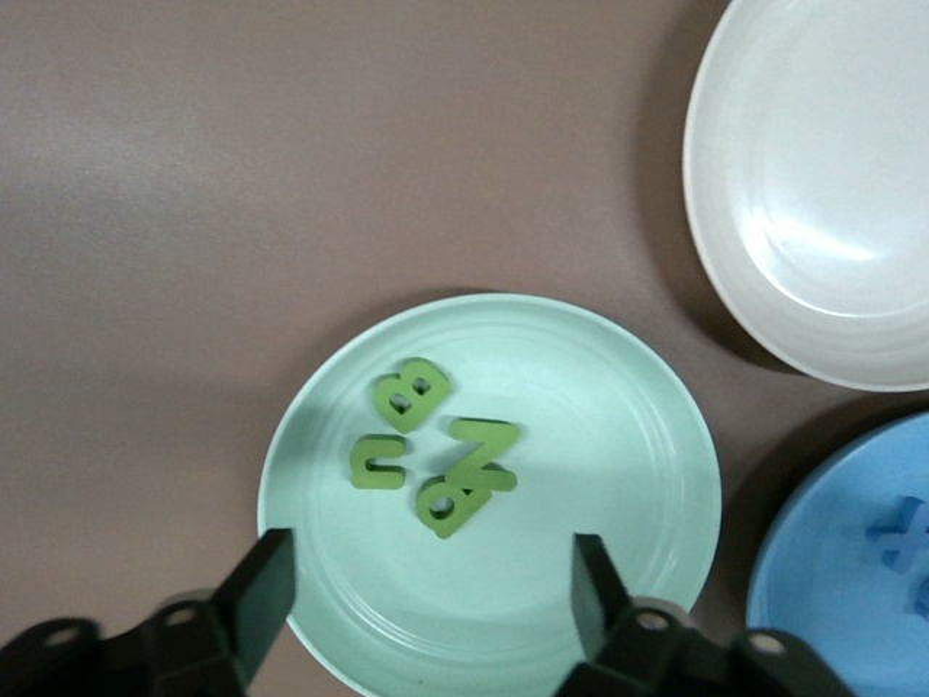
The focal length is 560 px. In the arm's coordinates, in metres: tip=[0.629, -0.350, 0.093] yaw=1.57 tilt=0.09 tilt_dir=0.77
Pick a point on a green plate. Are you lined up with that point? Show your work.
Green plate: at (624, 437)
Going straight down, the gripper lands at: (432, 461)
Error right in the image ≈ 0.087 m
Error up in the image ≈ 0.008 m
Image right, in the arm's axes = (cos(yaw), sin(yaw)) = (cos(1.57), sin(1.57)) = (0.001, 1.000)
Image up, in the arm's axes = (-sin(yaw), cos(yaw)) = (-1.000, 0.001)
Move = error right · image right + error up · image up = 0.087 · (0.001, 1.000) + 0.008 · (-1.000, 0.001) = (-0.008, 0.087) m
Goal = tip + move = (0.629, -0.350) + (-0.008, 0.087) = (0.621, -0.263) m
Length of the move = √((-0.008)² + 0.087²) = 0.087 m
Lined up (within 0.02 m)? 0.087 ≥ 0.02, so no
